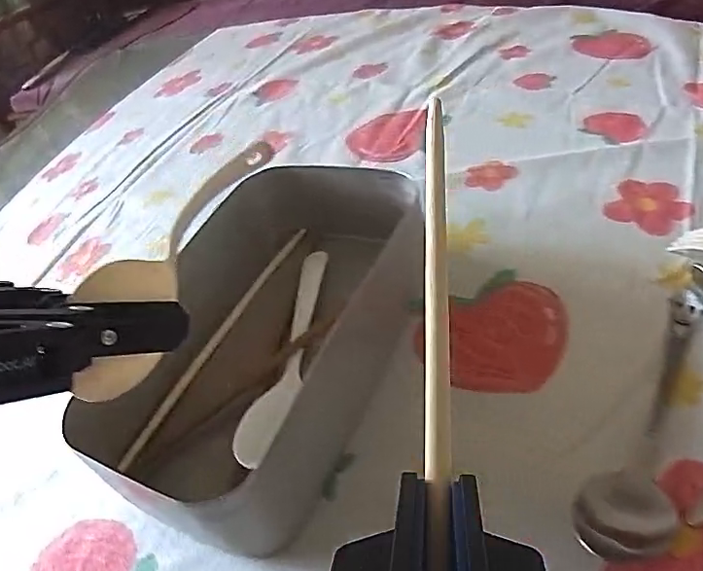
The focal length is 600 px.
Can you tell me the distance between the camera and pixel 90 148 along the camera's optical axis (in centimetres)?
65.9

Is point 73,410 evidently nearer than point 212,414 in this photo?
Yes

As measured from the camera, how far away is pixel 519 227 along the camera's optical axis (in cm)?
35.3

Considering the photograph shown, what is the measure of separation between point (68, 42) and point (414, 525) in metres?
2.007

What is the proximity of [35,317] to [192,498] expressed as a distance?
0.156 metres

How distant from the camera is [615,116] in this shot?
1.377 ft

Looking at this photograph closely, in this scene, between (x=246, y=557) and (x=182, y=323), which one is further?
(x=246, y=557)

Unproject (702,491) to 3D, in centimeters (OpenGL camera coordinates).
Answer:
(14.4, -8.4, -20.7)

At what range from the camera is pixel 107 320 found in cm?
18.8

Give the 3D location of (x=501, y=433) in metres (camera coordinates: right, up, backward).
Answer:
(0.066, -0.066, -0.257)

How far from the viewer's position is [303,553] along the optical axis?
0.241 m

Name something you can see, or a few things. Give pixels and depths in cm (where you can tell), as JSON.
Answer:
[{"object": "single pale chopstick", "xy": [434, 295]}, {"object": "steel spoon", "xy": [626, 518], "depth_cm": 19.8}, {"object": "white plastic spoon", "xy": [285, 391]}]

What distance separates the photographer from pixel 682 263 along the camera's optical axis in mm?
299

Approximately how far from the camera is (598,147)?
1.293 feet

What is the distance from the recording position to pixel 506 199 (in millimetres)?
374

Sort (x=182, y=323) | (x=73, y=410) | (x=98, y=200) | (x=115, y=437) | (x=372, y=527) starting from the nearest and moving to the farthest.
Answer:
1. (x=182, y=323)
2. (x=372, y=527)
3. (x=73, y=410)
4. (x=115, y=437)
5. (x=98, y=200)

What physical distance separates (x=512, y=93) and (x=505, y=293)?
0.238 metres

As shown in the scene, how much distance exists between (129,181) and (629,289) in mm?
456
